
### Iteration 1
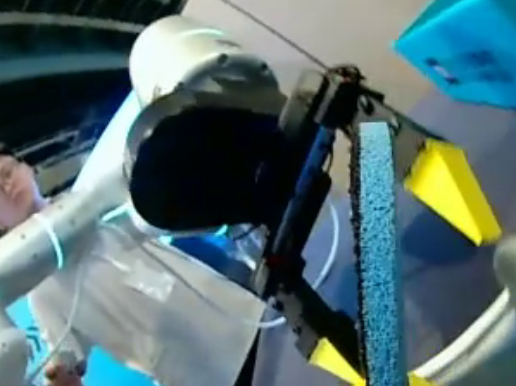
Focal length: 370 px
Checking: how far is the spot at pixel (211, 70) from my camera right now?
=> About 23.8 centimeters
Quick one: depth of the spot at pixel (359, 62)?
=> About 165.4 centimeters
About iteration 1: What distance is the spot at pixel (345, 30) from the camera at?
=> About 159.8 centimeters
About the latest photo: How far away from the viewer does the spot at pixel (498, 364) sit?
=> About 10.1 centimeters

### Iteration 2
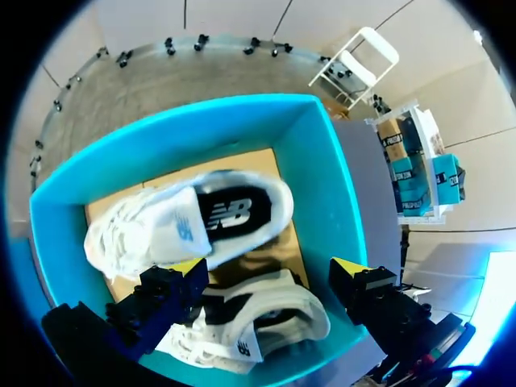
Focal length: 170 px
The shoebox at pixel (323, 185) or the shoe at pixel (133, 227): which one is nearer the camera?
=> The shoe
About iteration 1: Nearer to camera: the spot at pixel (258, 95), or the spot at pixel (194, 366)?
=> The spot at pixel (258, 95)
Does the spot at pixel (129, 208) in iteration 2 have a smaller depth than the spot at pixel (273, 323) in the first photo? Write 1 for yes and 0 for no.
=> 1
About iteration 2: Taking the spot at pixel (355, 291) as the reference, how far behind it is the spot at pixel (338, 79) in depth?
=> About 137.9 centimeters
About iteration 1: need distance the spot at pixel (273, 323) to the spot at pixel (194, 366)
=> About 24.0 centimeters
